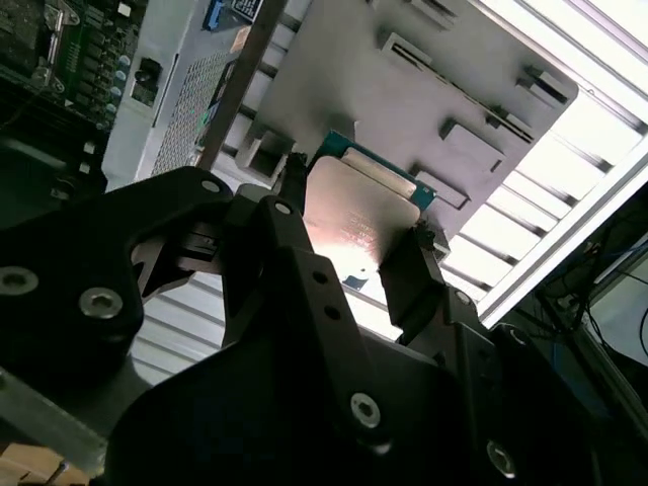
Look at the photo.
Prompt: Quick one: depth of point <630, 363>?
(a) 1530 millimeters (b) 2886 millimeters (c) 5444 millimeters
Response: a

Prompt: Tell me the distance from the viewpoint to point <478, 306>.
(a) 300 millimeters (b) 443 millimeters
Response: b

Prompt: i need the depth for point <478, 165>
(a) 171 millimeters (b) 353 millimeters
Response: b

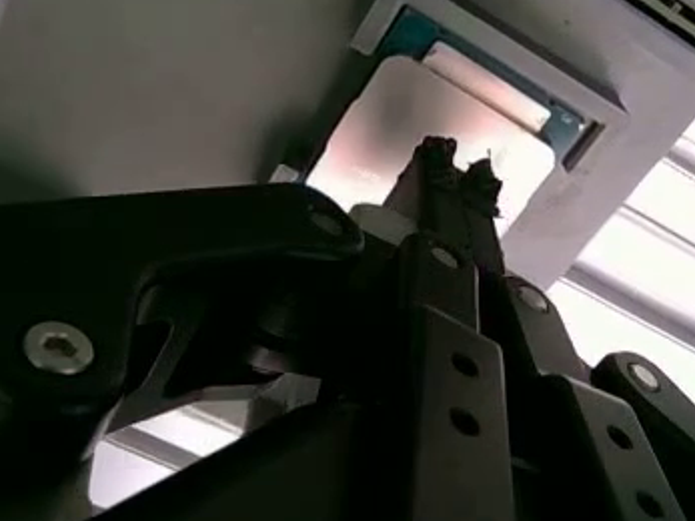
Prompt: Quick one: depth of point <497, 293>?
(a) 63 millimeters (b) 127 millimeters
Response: b

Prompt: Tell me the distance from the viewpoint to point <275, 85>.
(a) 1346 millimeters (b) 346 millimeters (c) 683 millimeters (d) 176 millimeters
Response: d

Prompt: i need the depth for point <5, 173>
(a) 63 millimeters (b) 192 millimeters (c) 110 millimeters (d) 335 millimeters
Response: b

